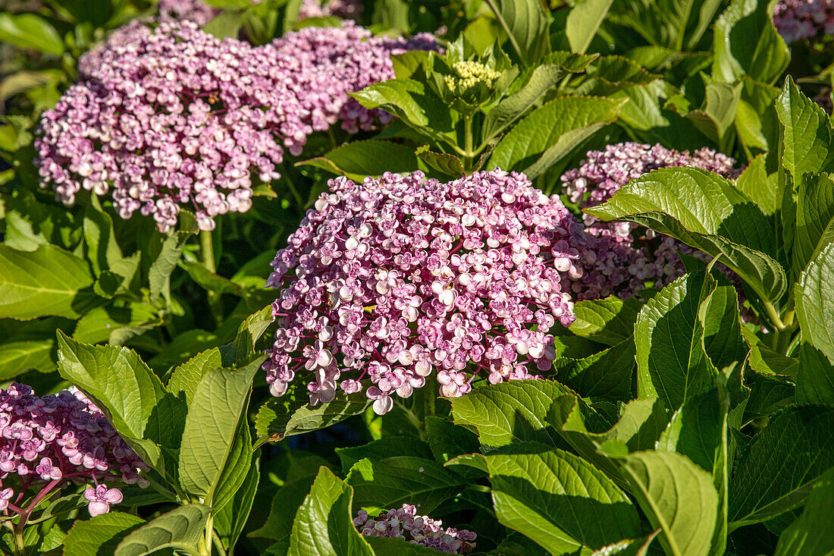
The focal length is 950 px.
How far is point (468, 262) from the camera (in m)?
0.496
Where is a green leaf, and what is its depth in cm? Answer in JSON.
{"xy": [705, 221], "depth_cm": 51.6}
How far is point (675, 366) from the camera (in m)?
0.465
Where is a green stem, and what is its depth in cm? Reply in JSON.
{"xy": [211, 268], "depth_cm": 69.1}
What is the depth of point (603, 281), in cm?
56.5
